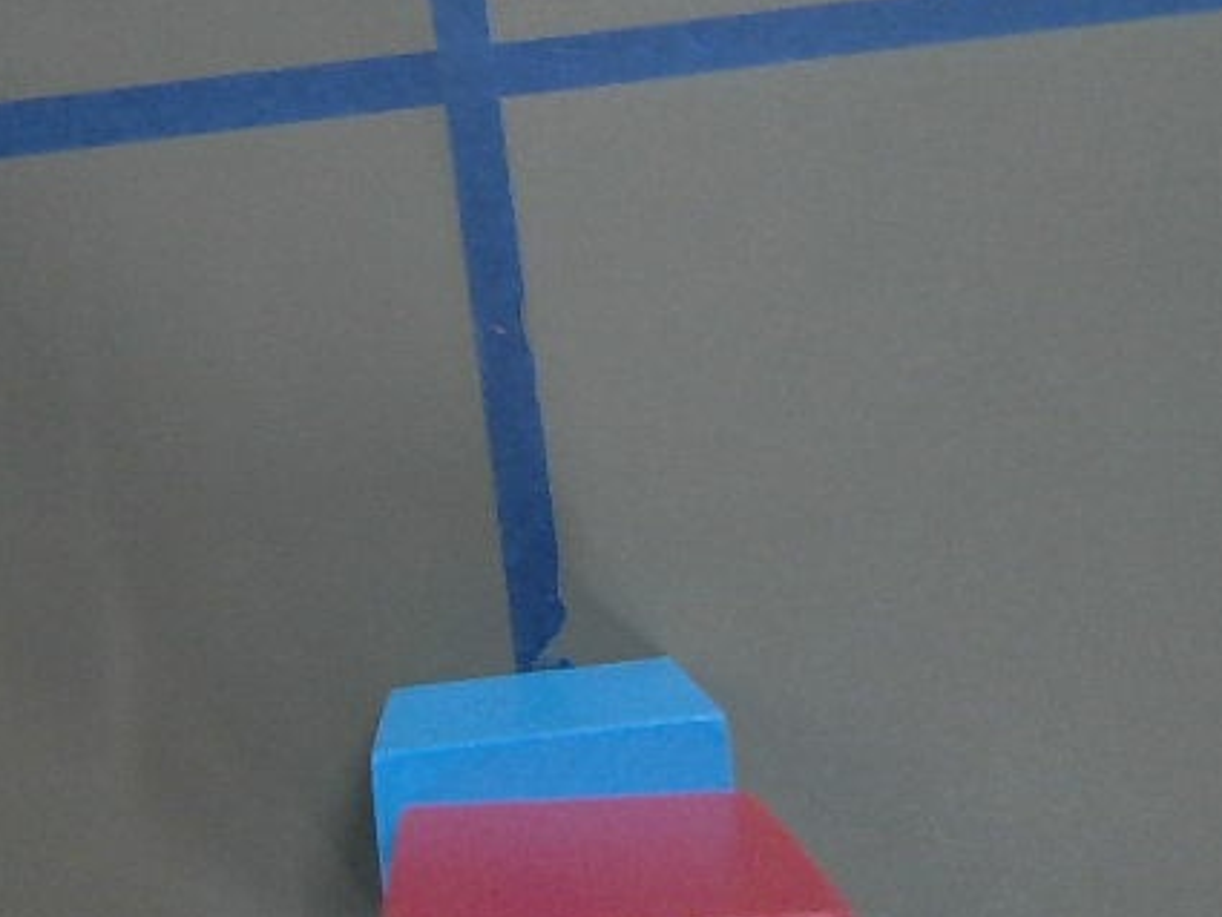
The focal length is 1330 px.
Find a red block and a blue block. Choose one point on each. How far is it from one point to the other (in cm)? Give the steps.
Red block: pixel (590, 909), depth ~ 14.8 cm
Blue block: pixel (608, 728), depth ~ 18.8 cm
Gap across the image ~ 1.0 cm
Depth gap = 18.8 - 14.8 = 4.0 cm
Total distance = sqrt(gap across the image**2 + depth gap**2) = sqrt(1.0**2 + 4.0**2) = 4.1 cm
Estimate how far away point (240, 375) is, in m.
0.23
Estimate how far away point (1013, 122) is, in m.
0.25
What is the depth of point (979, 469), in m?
0.24
